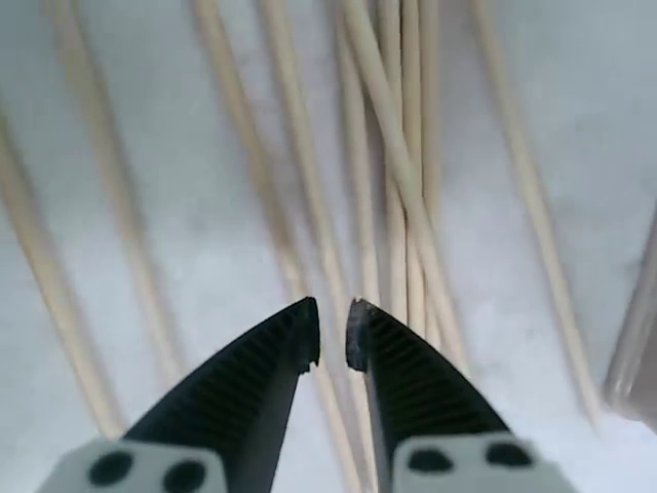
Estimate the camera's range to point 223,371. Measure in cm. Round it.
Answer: ~10 centimetres
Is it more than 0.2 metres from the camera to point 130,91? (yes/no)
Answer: no
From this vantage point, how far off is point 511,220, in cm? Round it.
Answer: ~18 centimetres
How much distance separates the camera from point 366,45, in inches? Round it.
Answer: ~6 inches
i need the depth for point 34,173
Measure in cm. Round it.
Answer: ~14 centimetres
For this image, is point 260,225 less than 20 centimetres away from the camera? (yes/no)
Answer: yes
